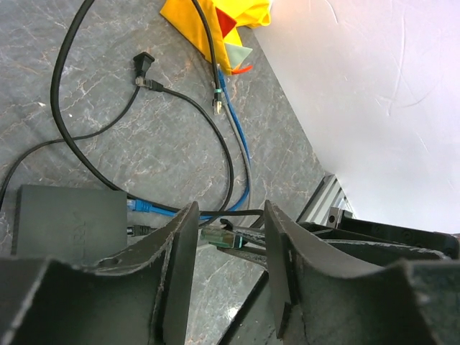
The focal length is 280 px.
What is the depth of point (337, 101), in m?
0.68
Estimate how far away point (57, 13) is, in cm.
34.1
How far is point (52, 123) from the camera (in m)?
0.31
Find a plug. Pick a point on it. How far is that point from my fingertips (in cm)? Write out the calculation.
Where the fingertips would meet: at (230, 208), depth ≈ 14.9 cm
Plug: at (142, 60), depth ≈ 38.8 cm
Ahead = object depth − fingertip depth = 38.8 − 14.9 = 23.9 cm
Right of the fingertips ≈ -12.5 cm
Down from the fingertips ≈ -17.5 cm
Total distance = √(ahead² + right² + down²) = √(23.9² + (-12.5)² + (-17.5)²) = 32.2 cm
